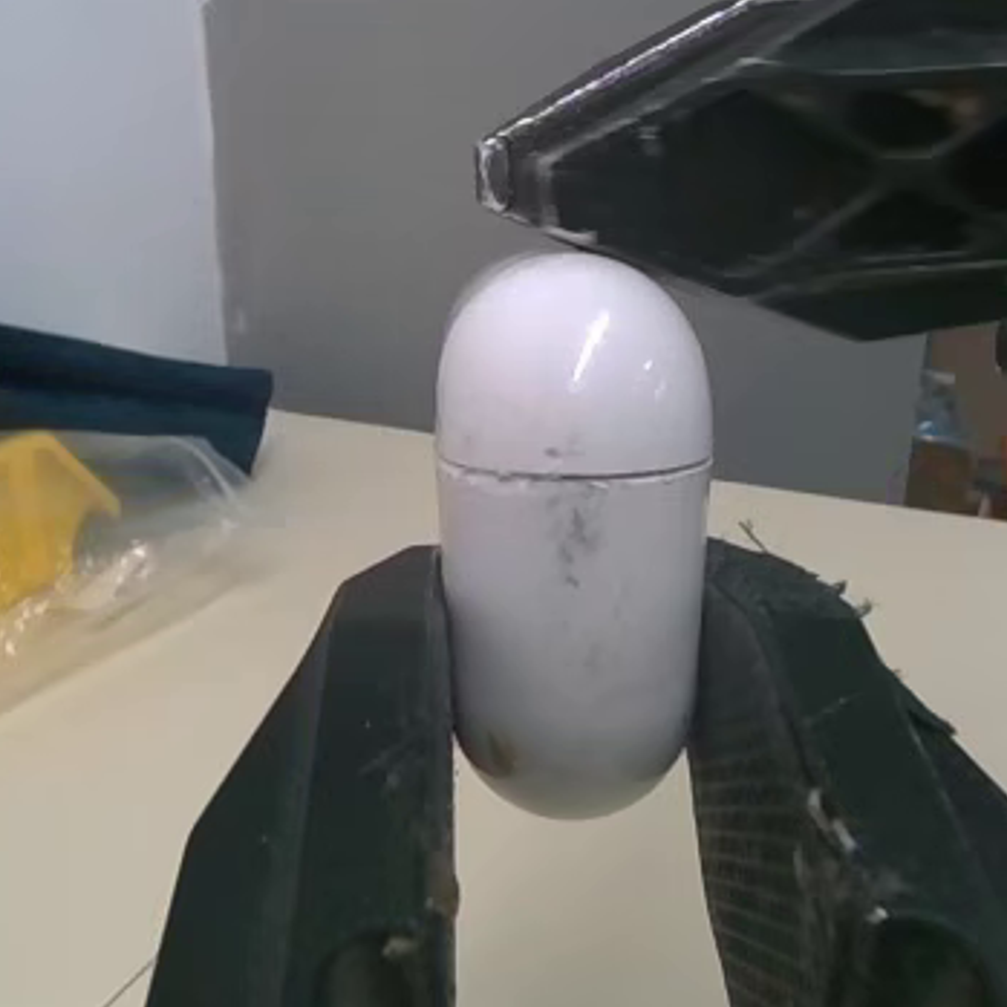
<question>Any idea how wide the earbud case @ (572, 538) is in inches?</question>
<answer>approximately 0.8 inches</answer>
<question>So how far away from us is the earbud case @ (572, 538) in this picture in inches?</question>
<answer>approximately 3.1 inches</answer>
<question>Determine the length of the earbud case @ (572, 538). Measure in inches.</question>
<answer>approximately 1.6 inches</answer>
